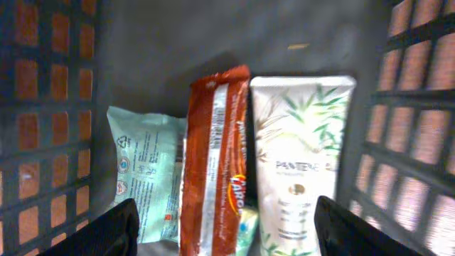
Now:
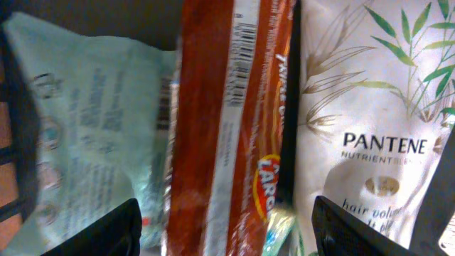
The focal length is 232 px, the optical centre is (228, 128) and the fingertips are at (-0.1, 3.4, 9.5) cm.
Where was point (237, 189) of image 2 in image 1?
[218, 193]
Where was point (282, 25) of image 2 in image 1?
[239, 106]
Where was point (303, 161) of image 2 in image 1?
[258, 178]
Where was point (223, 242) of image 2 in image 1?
[211, 224]
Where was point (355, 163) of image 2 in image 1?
[282, 177]
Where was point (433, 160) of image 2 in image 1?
[327, 174]
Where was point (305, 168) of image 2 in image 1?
[260, 182]
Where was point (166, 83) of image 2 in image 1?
[181, 137]
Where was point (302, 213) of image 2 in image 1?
[261, 211]
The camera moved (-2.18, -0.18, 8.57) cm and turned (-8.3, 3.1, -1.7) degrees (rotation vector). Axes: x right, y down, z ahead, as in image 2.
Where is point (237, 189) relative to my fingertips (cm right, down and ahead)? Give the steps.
Same point in image 1: (218, 193)
Lens distortion: small
Corrected for the turn = (218, 193) rotated by (8.3, -3.1, 1.7) degrees = (204, 158)
Shift in x = 204 - 237 = -33 px
Pixels from centre = 204 - 228 = -24 px
Depth = (focal length * move right - pixels from centre * move ahead) / shift = (232 * (-2.18) - (-24) * 8.57) / (-33) = (-505.76 - (-205.68)) / (-33) = -300.08 / (-33) = 9.1 cm
Right of the camera = (x - centre x) * depth / focal length = (237 - 228) * 9.1 / 232 = 0.4 cm
Down from the camera = (y - centre y) * depth / focal length = (189 - 128) * 9.1 / 232 = 2.4 cm
Offset = (right, down, depth) - fingertips = (0.4, 2.4, 9.1) - (-0.1, 3.4, 9.5) = (0.5, -1.0, -0.4) cm
Between the fingers? maybe
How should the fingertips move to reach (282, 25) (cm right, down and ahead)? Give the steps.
Same point in image 1: (239, 106)
Lens distortion: small
Corrected for the turn = (239, 106) rotated by (8.3, -3.1, 1.7) degrees = (228, 72)
Shift in x = 228 - 282 = -54 px
Pixels from centre = 228 - 228 = 0 px
Depth = (focal length * move right - pixels from centre * move ahead) / shift = (232 * (-2.18) - 0 * 8.57) / (-54) = (-505.76 - 0) / (-54) = -505.76 / (-54) = 9.4 cm
Right of the camera = (x - centre x) * depth / focal length = (282 - 228) * 9.4 / 232 = 2.2 cm
Down from the camera = (y - centre y) * depth / focal length = (25 - 128) * 9.4 / 232 = -4.2 cm
Offset = (right, down, depth) - fingertips = (2.2, -4.2, 9.4) - (-0.1, 3.4, 9.5) = (2.3, -7.6, -0.1) cm
Between the fingers? no
